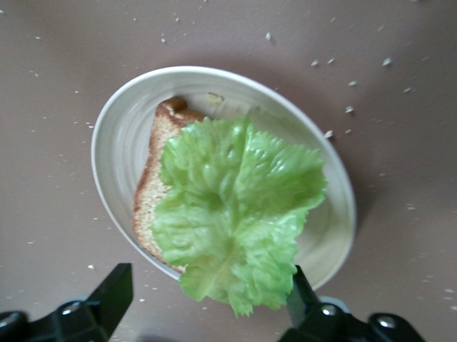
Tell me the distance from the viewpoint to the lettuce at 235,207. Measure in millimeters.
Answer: The lettuce at 235,207 sits about 126 millimeters away.
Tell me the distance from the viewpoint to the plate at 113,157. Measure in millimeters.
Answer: The plate at 113,157 sits about 219 millimeters away.
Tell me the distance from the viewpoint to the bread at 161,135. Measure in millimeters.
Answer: The bread at 161,135 sits about 184 millimeters away.
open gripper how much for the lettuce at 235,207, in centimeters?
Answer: About 6.4 centimeters, judging by the image.
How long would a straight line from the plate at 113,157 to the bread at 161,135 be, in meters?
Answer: Close to 0.059 meters.
